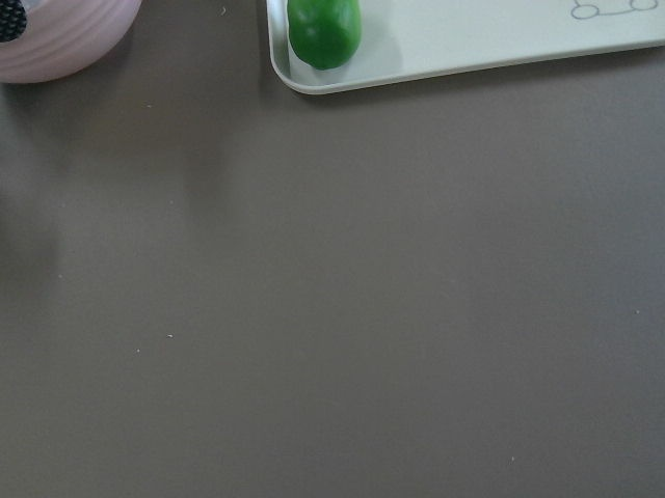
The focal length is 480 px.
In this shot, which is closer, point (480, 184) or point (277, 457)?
point (277, 457)

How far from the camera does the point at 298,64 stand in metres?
0.35

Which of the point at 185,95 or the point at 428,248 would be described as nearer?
the point at 428,248

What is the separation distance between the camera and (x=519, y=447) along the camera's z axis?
0.27m

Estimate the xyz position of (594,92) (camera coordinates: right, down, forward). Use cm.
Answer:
(17.7, -10.8, 32.7)

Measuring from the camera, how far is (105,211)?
0.34 metres

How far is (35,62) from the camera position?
1.001 feet

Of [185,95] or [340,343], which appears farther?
[185,95]

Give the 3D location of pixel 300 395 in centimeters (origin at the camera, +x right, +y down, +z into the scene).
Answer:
(-1.9, 8.6, 28.8)

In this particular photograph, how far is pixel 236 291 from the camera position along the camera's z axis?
1.022ft

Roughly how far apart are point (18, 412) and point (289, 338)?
177 mm

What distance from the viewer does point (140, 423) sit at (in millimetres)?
293

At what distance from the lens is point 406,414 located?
279 mm

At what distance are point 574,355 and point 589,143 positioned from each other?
0.14 m

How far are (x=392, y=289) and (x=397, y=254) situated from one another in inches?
0.91

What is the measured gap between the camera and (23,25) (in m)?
0.26

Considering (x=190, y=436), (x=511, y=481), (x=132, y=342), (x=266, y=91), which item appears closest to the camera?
(x=511, y=481)

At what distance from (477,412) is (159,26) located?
364 millimetres

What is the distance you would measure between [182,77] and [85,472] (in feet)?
0.91

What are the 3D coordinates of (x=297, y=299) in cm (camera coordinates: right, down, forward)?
(-2.2, 3.0, 30.6)

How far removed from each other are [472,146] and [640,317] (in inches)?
5.73

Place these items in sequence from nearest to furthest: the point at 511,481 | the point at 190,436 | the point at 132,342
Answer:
the point at 511,481 → the point at 190,436 → the point at 132,342

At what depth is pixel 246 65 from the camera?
0.36 meters
